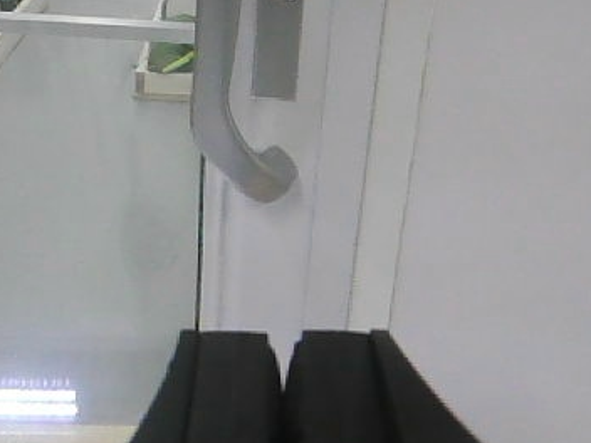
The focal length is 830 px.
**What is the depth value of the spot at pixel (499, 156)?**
Depth: 0.556 m.

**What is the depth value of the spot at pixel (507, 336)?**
Depth: 0.629 m.

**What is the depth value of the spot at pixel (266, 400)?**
Depth: 0.099 m.

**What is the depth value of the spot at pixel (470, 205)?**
Depth: 0.571 m.

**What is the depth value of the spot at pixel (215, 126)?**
Depth: 0.470 m.

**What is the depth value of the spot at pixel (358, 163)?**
Depth: 0.546 m.

